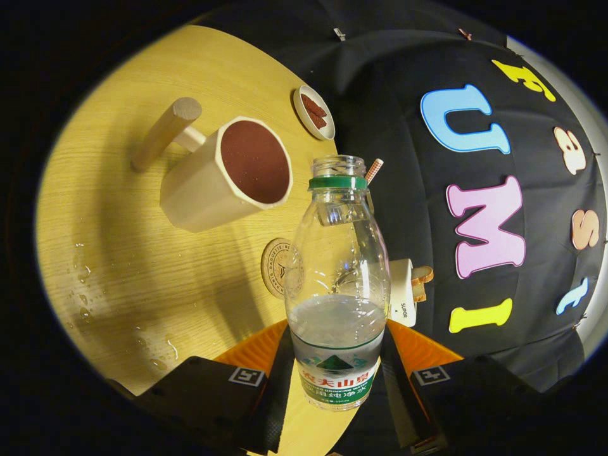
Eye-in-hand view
**Locate a cream cup with one point.**
(225,174)

**What is the depth value of the surface at (398,289)? Answer in a sentence.**
The surface at (398,289) sits about 12.7 inches away.

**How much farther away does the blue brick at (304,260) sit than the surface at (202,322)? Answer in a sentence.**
I don't see any blue brick in this image.

**Estimate, in the real 3D scene, the distance from the surface at (281,180) to the surface at (220,358). Tell me briefly.**
Roughly 5.8 inches.

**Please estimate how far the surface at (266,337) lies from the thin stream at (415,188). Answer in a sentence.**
I'd need a view that shows the thin stream, and this one doesn't.

**Estimate the camera's range to the round coaster. Answer in a sentence.**
It's 10.5 inches away.

